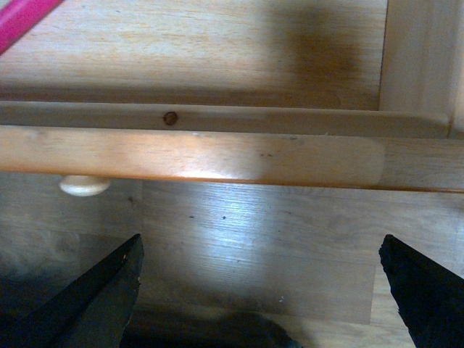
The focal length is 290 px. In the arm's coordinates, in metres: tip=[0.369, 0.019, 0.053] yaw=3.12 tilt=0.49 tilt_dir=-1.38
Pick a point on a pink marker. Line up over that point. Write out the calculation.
Pink marker: at (22, 17)
Going straight down, the gripper lands at: (261, 181)
Error right in the image ≈ -0.152 m
Error up in the image ≈ 0.116 m
Image right, in the arm's axes = (cos(yaw), sin(yaw)) = (cos(3.12), sin(3.12)) = (-1.000, 0.022)
Image up, in the arm's axes = (-sin(yaw), cos(yaw)) = (-0.022, -1.000)
Move = error right × image right + error up × image up = -0.152 × (-1.000, 0.022) + 0.116 × (-0.022, -1.000) = (0.149, -0.119) m
Goal = tip + move = (0.369, 0.019) + (0.149, -0.119) = (0.518, -0.100) m
Distance to move = √(0.149² + (-0.119)²) = 0.191 m
Lined up before the move (within 0.02 m)? 0.191 ≥ 0.02, so no
